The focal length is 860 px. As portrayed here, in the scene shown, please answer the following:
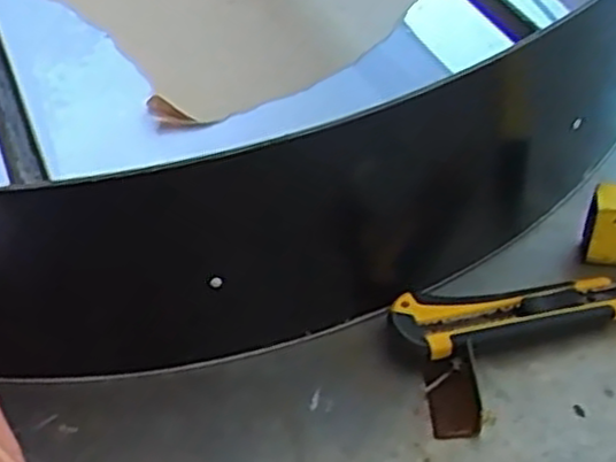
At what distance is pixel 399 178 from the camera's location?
1.688 ft

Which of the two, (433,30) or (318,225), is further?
(433,30)

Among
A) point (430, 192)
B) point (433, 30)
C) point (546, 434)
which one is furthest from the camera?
point (433, 30)

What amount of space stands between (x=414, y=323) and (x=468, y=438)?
0.243 feet

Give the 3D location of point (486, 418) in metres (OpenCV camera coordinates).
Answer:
(0.098, 0.103, 0.471)

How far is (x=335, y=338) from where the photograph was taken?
0.511 meters

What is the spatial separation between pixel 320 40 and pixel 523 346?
0.572 metres

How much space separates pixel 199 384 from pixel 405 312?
0.127 meters

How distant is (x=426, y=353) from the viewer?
1.616ft

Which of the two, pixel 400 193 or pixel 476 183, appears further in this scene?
pixel 476 183

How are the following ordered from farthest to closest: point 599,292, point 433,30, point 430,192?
point 433,30 → point 430,192 → point 599,292

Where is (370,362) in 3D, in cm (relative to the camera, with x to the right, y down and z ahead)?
(3.6, 7.6, 49.9)

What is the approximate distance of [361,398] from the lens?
48.5 cm

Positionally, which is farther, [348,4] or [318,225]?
[348,4]

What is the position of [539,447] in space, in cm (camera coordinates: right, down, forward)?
(12.2, 11.4, 45.5)

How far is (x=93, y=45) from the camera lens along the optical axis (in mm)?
742

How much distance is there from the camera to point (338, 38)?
3.149ft

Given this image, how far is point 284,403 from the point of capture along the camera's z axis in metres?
0.485

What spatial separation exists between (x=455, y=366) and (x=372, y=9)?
1.573 ft

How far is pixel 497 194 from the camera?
2.011 ft

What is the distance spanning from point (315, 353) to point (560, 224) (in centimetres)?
19.1

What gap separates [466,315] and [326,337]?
0.083m

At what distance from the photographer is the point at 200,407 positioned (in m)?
0.482
